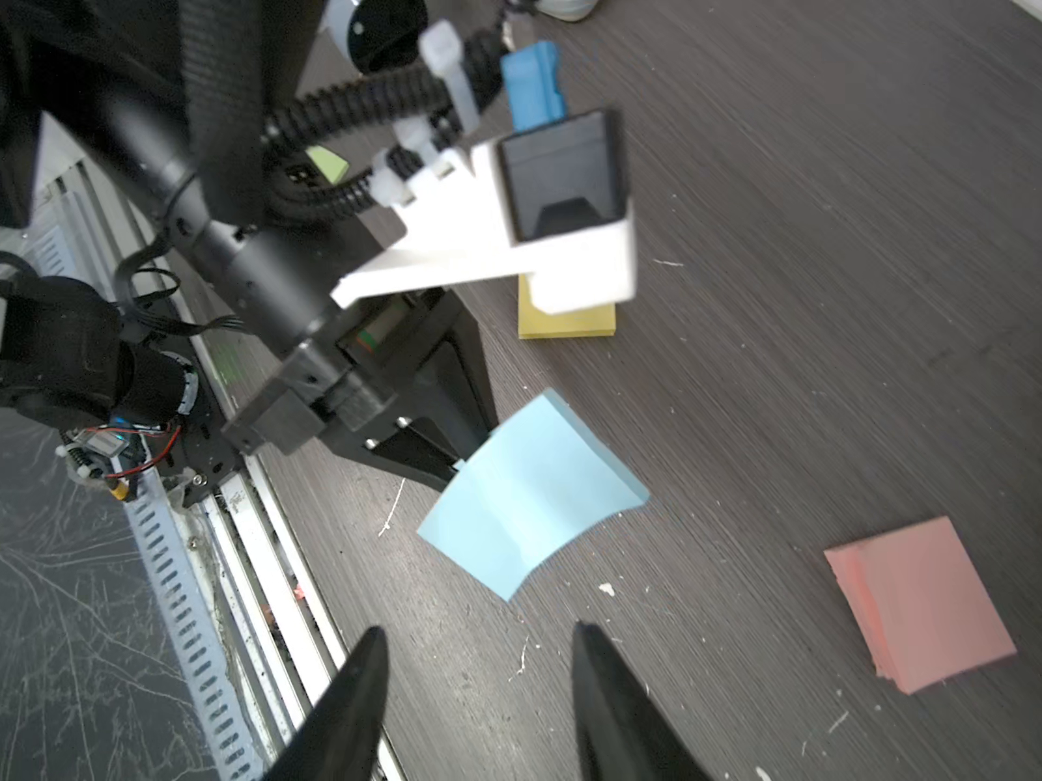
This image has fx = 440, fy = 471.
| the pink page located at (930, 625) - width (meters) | 0.078 |
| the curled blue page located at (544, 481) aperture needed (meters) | 0.045 |
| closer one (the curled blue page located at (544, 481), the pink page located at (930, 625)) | curled blue page |
